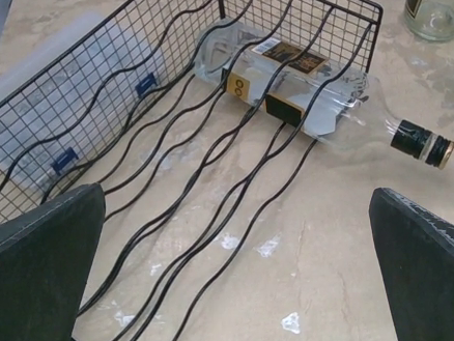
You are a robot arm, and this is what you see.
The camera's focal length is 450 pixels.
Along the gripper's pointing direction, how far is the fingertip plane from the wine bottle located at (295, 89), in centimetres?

That'd be 23.3 centimetres.

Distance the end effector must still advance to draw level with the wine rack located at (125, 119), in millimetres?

The wine rack located at (125, 119) is 253 millimetres ahead.

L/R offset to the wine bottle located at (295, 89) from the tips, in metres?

Maybe 0.043 metres to the right.

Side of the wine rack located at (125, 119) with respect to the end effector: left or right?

Left!

